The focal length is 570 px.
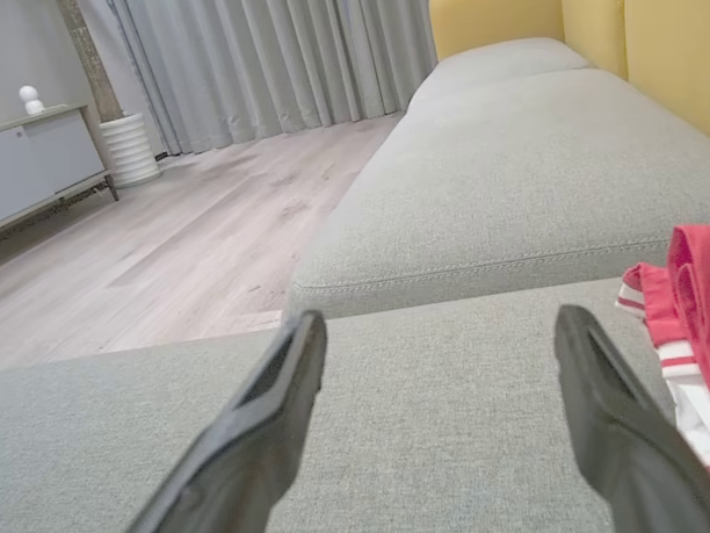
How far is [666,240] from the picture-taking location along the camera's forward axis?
1.661 ft

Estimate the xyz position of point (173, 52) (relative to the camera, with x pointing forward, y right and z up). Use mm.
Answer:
(3858, -1148, 1366)

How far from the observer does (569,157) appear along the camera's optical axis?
0.69m

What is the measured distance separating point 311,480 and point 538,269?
35.0 centimetres

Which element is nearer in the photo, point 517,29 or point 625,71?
point 625,71

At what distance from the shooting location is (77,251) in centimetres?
235.6

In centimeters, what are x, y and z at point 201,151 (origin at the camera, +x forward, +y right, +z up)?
(408.1, -103.3, 78.1)

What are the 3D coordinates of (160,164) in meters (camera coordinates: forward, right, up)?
(3.893, -1.238, 0.657)

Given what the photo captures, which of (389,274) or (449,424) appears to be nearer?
(449,424)

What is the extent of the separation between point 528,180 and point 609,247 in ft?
0.53

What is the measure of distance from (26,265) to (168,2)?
2.13 m

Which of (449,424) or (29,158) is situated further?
(29,158)

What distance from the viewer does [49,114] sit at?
2.73 metres

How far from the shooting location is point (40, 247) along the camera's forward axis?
2585mm

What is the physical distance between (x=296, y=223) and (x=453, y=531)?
1815 mm

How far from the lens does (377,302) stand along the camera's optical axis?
1.925ft

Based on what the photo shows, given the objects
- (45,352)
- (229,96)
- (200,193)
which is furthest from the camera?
(229,96)

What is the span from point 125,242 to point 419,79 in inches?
81.99

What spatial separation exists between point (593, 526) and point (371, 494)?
0.09 m

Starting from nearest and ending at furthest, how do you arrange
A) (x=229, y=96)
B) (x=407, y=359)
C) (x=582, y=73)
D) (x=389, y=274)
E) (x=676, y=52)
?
1. (x=407, y=359)
2. (x=389, y=274)
3. (x=676, y=52)
4. (x=582, y=73)
5. (x=229, y=96)

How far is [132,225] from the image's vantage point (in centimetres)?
254.3

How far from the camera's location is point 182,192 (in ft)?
9.68

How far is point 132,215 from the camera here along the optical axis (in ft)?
8.91
